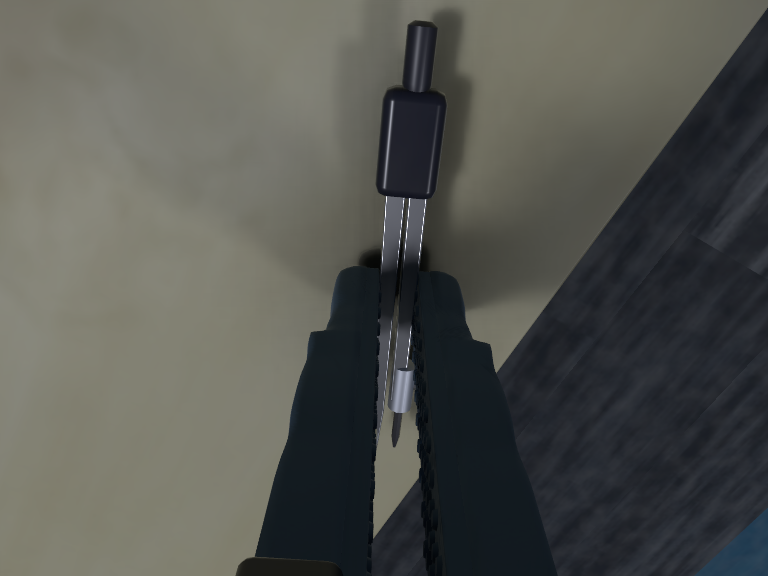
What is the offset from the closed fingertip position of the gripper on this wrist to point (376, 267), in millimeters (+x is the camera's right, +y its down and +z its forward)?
(-5, -8, 4)

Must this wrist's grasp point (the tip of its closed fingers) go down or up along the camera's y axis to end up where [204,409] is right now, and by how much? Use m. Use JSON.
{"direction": "down", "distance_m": 0.036}

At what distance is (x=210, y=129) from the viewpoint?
157mm

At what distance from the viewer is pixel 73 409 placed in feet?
0.637

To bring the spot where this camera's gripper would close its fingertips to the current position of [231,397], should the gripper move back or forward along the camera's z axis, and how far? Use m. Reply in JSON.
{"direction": "forward", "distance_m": 0.023}

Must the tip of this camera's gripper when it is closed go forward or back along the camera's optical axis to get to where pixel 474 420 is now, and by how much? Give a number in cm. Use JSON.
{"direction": "back", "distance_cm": 6.4}

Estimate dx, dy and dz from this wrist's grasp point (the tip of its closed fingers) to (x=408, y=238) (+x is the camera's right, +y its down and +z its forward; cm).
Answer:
(0.3, -1.5, -1.5)

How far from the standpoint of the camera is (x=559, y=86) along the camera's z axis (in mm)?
152

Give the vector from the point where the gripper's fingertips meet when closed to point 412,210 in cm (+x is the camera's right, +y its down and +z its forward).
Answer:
(0.4, -2.1, -1.8)

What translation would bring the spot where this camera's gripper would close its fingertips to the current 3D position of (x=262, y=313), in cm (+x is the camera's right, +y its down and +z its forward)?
(-3.9, 0.5, 1.1)

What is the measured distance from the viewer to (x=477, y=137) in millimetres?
157

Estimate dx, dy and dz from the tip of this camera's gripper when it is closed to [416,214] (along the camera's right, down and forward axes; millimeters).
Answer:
(5, -20, -17)

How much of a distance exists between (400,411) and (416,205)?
0.199 ft

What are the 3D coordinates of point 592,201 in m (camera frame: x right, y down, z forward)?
(0.055, -0.023, 0.164)

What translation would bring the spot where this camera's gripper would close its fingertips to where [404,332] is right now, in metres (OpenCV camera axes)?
(0.002, 0.009, -0.003)

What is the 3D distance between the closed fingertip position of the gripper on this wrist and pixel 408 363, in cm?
1.9

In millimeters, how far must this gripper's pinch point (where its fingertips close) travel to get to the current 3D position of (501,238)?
33

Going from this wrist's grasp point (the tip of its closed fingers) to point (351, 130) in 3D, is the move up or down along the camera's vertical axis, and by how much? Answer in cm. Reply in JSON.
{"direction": "up", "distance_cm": 4.2}
